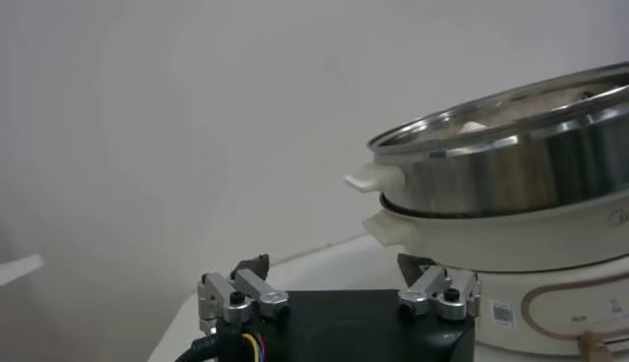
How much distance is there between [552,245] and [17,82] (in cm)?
82.0

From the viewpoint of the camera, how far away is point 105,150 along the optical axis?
2.020 ft

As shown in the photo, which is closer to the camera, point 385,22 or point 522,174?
point 522,174

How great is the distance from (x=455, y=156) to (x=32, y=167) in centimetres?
72.5

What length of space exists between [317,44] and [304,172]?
0.257 meters

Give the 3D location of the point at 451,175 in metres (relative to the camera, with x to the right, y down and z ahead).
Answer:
(0.115, -0.009, 0.273)

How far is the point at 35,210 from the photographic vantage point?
615 millimetres

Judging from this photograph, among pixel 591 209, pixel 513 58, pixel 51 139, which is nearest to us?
pixel 591 209

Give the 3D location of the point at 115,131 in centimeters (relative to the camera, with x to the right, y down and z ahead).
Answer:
(-37.9, -10.5, 61.3)

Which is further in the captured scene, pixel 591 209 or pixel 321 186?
pixel 321 186

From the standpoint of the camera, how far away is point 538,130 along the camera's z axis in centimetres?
24.0

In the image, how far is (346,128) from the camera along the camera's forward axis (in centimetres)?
68.1

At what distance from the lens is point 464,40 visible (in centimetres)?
68.2

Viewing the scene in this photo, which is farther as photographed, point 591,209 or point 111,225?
point 111,225

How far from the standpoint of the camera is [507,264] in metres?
0.271

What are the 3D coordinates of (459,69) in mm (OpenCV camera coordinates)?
(310, -250, 691)

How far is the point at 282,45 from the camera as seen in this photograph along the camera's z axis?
0.634m

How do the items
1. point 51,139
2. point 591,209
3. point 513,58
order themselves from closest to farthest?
point 591,209 → point 51,139 → point 513,58

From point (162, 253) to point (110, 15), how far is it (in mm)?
457

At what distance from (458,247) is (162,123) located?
0.567 meters

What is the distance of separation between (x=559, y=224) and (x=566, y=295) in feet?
0.190

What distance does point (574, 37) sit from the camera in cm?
70.6

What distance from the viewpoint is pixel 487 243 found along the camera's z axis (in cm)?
27.3
